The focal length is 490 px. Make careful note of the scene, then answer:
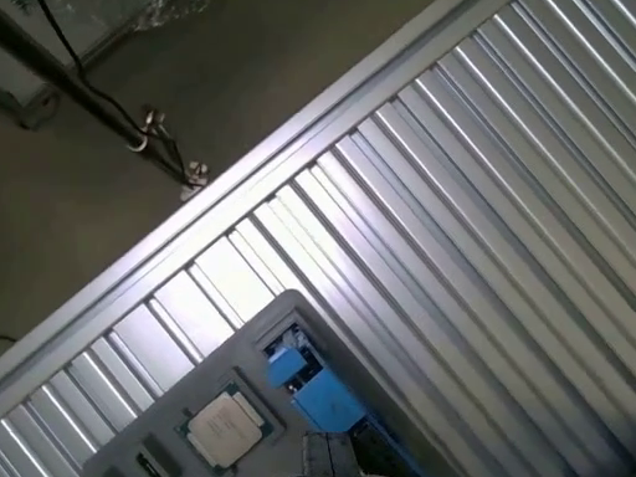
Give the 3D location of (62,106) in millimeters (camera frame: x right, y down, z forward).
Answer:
(-636, -330, 1187)

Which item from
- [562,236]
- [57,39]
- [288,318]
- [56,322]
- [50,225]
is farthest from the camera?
[50,225]

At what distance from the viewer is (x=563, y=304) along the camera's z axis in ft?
1.213

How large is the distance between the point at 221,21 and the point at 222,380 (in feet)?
3.611

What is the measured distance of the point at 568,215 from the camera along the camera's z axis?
0.377 metres

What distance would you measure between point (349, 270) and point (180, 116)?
0.954 meters

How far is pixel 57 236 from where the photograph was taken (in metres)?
1.147

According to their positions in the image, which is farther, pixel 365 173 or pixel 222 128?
pixel 222 128

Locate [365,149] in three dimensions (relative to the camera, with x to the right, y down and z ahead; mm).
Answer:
(36, -67, 378)

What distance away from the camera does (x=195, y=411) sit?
343 millimetres

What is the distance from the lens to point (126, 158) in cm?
117.9

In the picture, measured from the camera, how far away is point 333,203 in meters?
0.370

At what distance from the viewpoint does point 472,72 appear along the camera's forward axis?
387 millimetres

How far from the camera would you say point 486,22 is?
0.391 m

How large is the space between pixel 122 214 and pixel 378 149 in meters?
0.941

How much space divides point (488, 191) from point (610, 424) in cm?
19.2

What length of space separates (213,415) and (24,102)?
3.334ft

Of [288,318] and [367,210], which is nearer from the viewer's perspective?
[288,318]

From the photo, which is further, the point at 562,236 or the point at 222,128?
the point at 222,128

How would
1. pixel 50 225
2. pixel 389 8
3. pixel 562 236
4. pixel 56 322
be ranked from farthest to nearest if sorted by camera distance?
pixel 389 8, pixel 50 225, pixel 562 236, pixel 56 322

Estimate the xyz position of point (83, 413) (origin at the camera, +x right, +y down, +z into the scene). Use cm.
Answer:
(-17.3, 12.9, 34.5)

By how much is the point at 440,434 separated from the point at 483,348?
70 mm

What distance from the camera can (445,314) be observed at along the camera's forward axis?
1.197 feet
